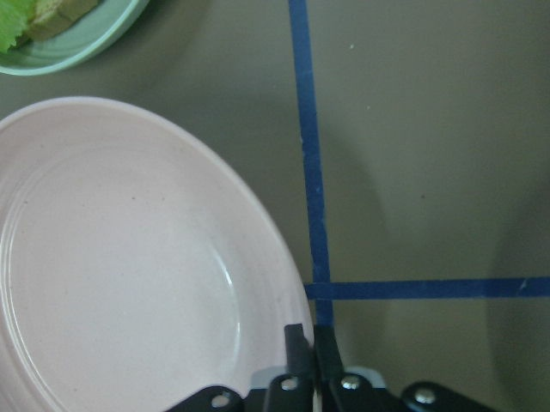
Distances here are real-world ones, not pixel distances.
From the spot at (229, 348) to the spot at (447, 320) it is 114 mm.
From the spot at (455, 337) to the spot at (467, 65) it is 139 mm.
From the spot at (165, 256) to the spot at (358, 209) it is 104 mm.
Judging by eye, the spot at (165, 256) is 187 mm from the camera.
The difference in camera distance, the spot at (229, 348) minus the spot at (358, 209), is -34 mm.
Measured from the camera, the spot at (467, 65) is 196 mm away.
